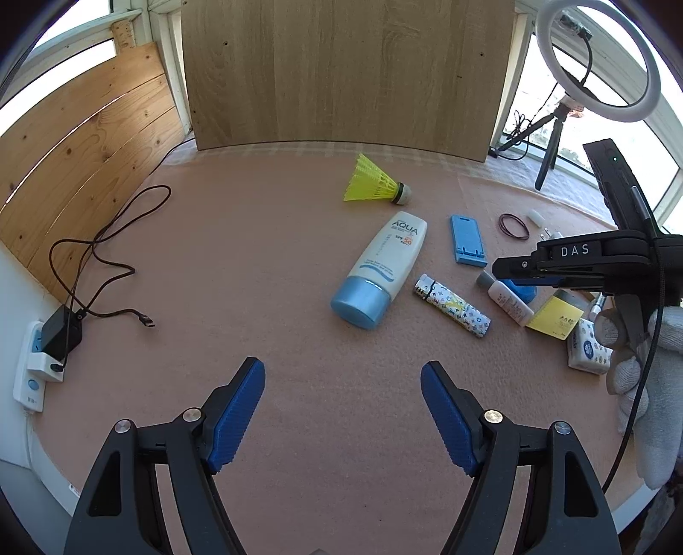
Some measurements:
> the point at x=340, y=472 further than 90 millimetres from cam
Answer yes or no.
yes
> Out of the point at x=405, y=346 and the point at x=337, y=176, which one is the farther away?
Looks like the point at x=337, y=176.
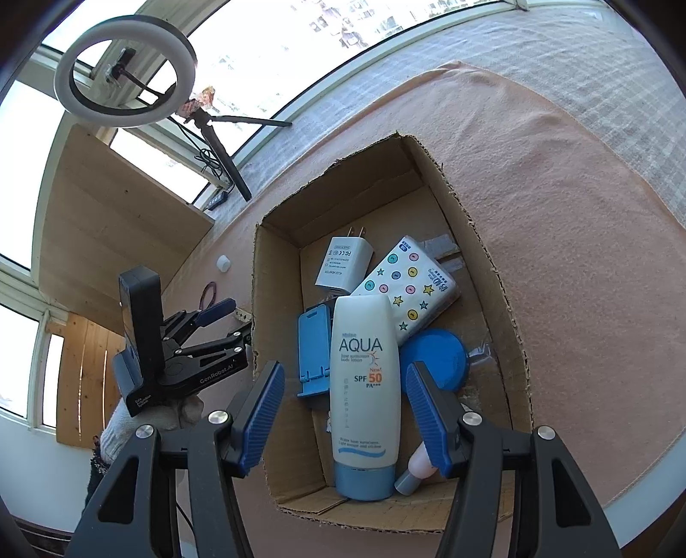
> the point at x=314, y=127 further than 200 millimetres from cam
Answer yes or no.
yes
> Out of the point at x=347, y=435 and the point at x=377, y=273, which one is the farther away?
Looks like the point at x=377, y=273.
